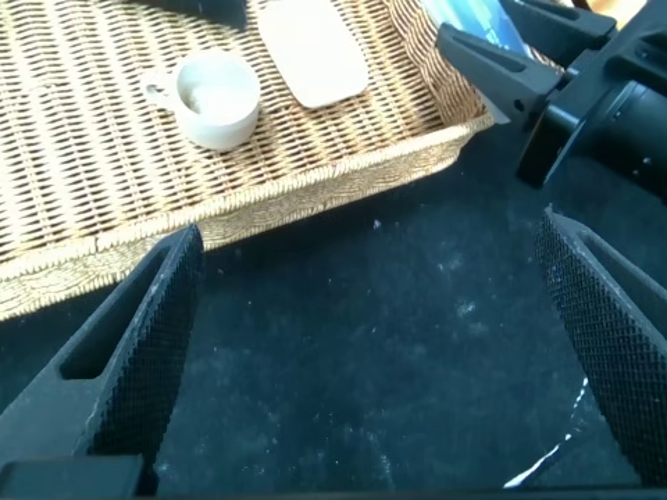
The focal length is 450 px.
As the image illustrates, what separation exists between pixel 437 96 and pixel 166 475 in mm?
323

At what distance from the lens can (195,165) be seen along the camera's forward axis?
30.2cm

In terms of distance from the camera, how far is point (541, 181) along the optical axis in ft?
0.69

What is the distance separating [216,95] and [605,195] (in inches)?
12.92

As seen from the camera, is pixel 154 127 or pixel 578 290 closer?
pixel 578 290

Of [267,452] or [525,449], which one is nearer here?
[267,452]

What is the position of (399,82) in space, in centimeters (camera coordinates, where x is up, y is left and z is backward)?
(13.5, -5.3, -36.0)

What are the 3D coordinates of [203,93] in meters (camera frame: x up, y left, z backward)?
(0.105, 0.087, -0.300)

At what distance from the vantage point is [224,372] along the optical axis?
0.910ft

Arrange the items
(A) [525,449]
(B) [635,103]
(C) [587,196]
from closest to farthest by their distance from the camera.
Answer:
(B) [635,103] < (A) [525,449] < (C) [587,196]

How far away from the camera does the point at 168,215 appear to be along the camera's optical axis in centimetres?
23.2

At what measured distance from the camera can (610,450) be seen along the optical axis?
316 millimetres

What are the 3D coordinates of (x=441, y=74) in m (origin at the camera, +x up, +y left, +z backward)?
(0.135, -0.083, -0.342)

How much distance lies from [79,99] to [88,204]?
76 millimetres

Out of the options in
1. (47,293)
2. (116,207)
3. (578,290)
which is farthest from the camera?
(116,207)

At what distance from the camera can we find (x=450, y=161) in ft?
1.16

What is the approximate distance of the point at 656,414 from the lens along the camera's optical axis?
7.6 cm

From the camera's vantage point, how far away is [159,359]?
0.09 m

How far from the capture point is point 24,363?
0.26m

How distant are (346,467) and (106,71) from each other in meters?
0.31

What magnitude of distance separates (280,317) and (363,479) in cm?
11.3

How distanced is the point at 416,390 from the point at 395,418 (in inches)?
0.91

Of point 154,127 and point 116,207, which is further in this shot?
point 154,127
